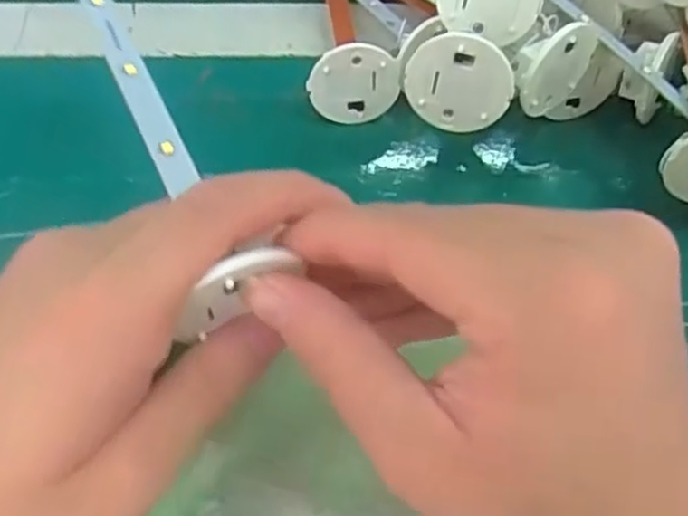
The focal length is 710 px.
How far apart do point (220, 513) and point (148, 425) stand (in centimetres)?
7.1

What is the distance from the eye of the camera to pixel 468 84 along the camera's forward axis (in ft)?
0.847

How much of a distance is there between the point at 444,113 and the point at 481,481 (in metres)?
0.158

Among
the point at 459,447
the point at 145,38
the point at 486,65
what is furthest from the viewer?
the point at 145,38

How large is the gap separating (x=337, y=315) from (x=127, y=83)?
4.23 inches

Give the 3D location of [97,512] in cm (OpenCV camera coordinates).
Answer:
(-5.6, 5.8, 16.1)

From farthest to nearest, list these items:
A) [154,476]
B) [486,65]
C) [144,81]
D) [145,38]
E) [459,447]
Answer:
[145,38], [486,65], [144,81], [154,476], [459,447]

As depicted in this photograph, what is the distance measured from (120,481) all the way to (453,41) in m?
0.177

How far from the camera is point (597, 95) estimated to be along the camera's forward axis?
12.38 inches

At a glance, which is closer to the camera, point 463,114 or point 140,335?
point 140,335

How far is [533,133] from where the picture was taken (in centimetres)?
32.4

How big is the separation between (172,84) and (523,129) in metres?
0.161

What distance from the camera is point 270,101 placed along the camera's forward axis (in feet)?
1.055

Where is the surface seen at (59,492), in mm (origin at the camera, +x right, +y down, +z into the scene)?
(-62, 51, 154)

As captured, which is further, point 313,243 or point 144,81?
point 144,81

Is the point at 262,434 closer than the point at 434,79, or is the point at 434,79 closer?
the point at 262,434

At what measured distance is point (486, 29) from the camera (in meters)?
0.275

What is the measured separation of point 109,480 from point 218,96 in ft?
0.660

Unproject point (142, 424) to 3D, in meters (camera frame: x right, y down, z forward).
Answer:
(-0.047, 0.039, 0.166)

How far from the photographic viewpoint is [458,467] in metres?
0.150

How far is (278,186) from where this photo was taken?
174mm

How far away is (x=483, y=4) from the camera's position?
0.271m

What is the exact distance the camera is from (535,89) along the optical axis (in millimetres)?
272
